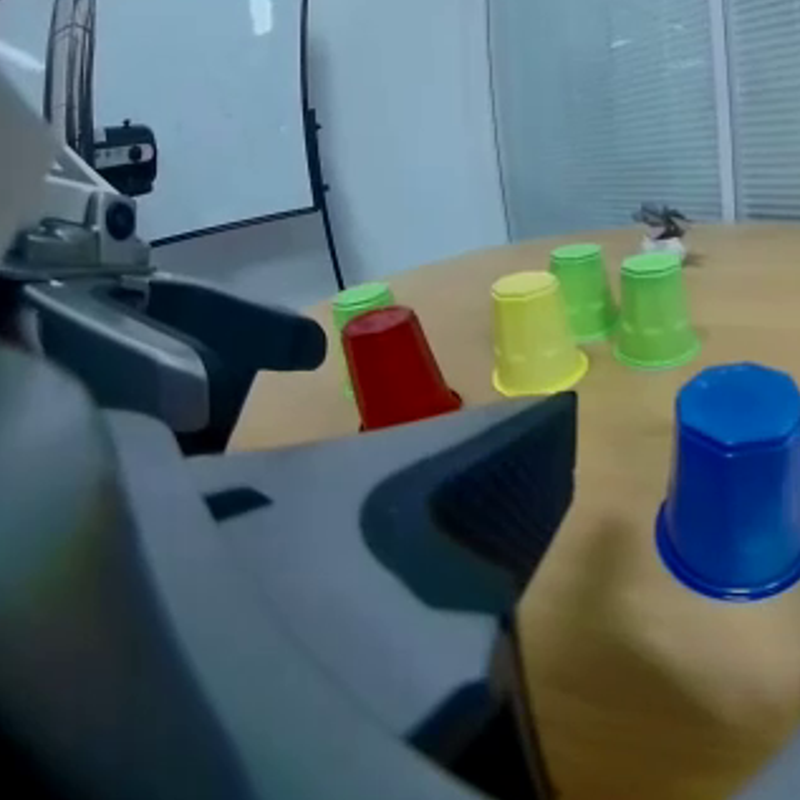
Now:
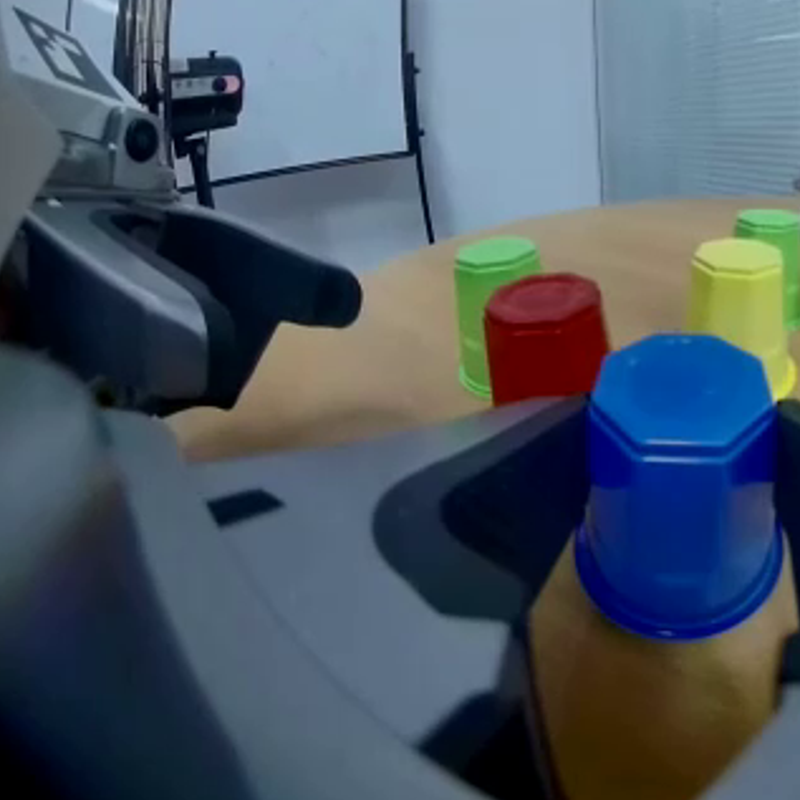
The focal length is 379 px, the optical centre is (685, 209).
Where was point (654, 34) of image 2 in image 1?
[544, 77]
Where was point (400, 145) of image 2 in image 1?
[305, 201]
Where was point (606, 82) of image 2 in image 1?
[504, 124]
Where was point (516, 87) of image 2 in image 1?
[417, 134]
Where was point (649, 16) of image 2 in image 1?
[538, 60]
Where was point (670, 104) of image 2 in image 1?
[561, 143]
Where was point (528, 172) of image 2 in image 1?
[435, 218]
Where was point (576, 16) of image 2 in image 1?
[473, 61]
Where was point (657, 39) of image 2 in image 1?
[546, 82]
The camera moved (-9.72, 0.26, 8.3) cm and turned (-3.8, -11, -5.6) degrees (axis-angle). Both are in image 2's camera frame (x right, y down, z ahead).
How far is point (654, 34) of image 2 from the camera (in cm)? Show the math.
In image 1: (544, 77)
Lens distortion: too large to triangulate
Depth by eye ≈ 117.3 cm
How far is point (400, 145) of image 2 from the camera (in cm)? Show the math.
In image 1: (305, 201)
Lens distortion: too large to triangulate
Depth by eye ≈ 102.8 cm
